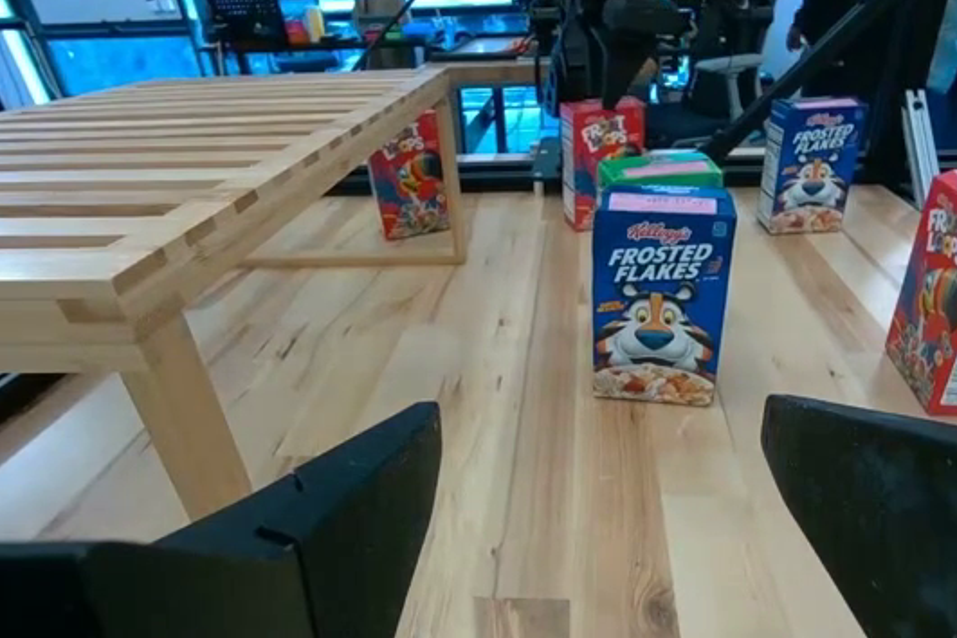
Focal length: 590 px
Operator question: how far should I jog the arm left/right and up/down to center on the green box located at 678,168 in centimetres? It needs 7.2 centimetres right and 2.2 centimetres up.
Estimate the camera's range to the blue cereal box located at 667,226. Use centimetres. The blue cereal box located at 667,226 sits about 31.3 centimetres away.
40 centimetres forward along the gripper axis — would that still leave it short of the green box located at 678,168? Yes or no? No
Does the blue cereal box located at 667,226 lie left or right of the jaws? Right, no doubt.
